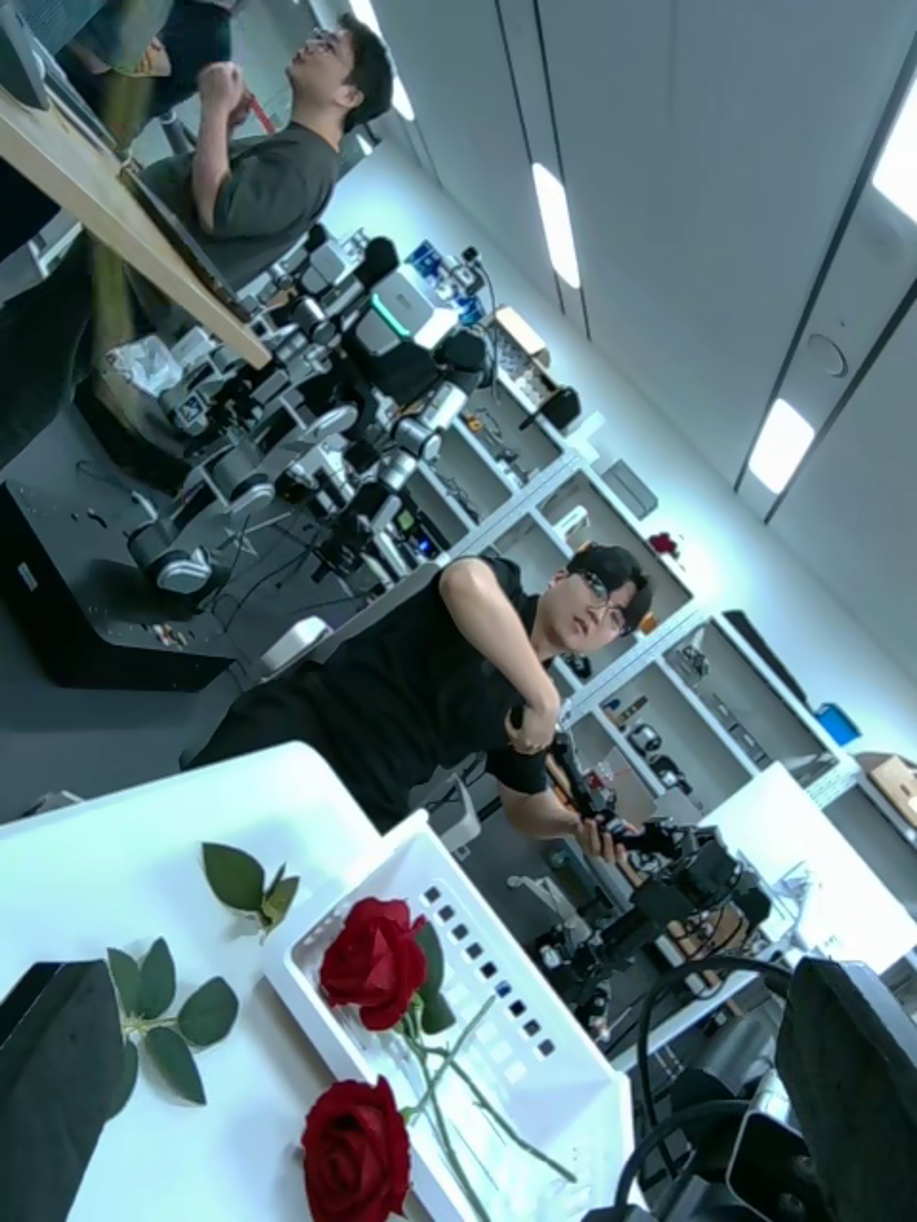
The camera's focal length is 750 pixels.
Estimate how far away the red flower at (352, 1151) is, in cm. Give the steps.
Real size ~ 7.0 cm
Endpoints: (307, 1155), (407, 1147)
Apparent size = sqrt((407 - 307)**2 + (1155 - 1147)**2) = 100 px
Distance = focal length * real size / apparent size = 750 * 7.0 / 100 = 52.5 cm
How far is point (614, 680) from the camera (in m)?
5.243
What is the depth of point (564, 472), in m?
5.484
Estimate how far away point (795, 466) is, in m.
4.295
